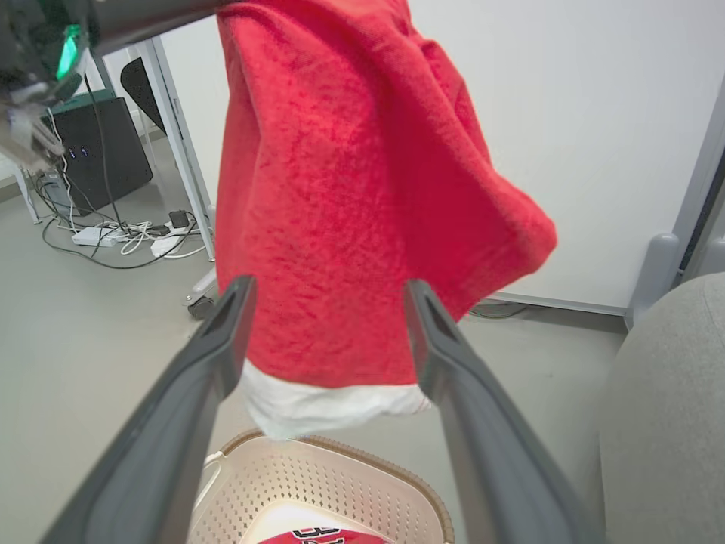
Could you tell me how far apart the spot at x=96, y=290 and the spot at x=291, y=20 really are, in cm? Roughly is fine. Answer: 126cm.
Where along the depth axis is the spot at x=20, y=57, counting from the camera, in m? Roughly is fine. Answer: 0.08m.
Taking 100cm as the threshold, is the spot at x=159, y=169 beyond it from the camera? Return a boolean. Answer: True
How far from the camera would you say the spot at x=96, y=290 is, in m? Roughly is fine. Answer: 1.07m.
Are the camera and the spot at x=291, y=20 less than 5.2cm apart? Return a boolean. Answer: False
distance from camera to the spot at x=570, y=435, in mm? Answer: 604mm.
